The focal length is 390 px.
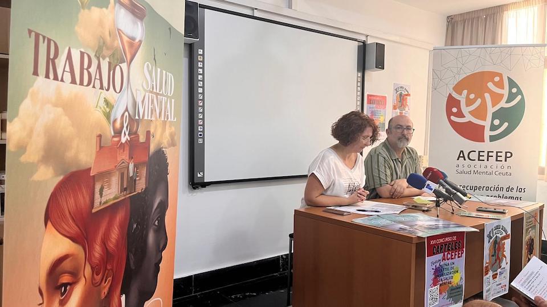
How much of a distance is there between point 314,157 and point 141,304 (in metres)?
2.54

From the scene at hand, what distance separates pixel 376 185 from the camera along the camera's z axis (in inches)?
103

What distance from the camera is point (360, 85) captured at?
3789 mm

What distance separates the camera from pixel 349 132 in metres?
2.36

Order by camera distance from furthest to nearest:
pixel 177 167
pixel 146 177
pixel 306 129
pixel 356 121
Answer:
pixel 306 129 → pixel 356 121 → pixel 177 167 → pixel 146 177

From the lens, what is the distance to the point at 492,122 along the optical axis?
3.21 meters

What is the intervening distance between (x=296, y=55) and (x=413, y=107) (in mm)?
1756

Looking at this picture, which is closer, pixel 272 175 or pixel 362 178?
pixel 362 178

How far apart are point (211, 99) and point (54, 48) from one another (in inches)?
83.8

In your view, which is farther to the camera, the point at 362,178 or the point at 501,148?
the point at 501,148

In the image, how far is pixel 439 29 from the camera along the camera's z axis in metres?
4.52

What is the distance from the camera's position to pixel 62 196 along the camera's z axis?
0.76 meters

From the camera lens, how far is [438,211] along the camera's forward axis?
6.73 feet

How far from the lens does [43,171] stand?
2.30 ft

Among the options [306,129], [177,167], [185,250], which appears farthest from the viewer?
[306,129]

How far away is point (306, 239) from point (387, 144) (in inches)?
41.6

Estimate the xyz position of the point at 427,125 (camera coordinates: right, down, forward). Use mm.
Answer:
(1781, -326, 4527)

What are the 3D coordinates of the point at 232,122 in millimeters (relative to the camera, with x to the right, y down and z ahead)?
(-311, -234, 2953)

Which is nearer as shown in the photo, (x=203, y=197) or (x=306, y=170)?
(x=203, y=197)

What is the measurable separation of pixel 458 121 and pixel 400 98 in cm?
95

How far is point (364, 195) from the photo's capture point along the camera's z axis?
88.1 inches

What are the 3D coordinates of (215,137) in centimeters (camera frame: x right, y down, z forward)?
(-42, -11, 288)

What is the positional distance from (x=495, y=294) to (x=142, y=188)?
187 centimetres
